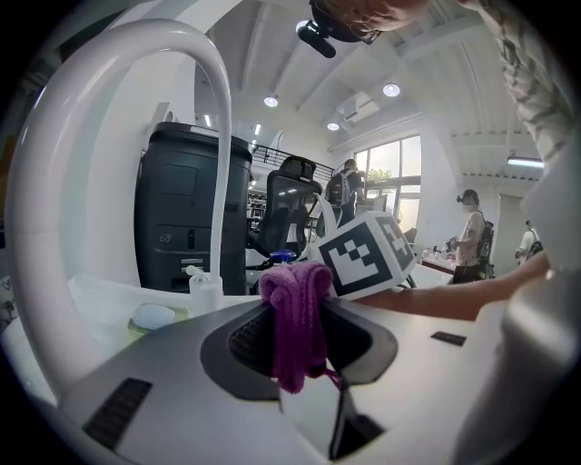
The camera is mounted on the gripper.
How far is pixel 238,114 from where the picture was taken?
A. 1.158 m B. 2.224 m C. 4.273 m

C.

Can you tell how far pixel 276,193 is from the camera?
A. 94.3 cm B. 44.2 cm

A.

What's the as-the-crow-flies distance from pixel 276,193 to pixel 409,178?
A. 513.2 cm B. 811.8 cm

A.

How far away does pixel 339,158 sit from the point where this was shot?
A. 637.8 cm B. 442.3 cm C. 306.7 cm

A.

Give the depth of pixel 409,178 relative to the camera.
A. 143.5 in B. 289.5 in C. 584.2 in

A.

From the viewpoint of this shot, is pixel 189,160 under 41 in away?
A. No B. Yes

B.

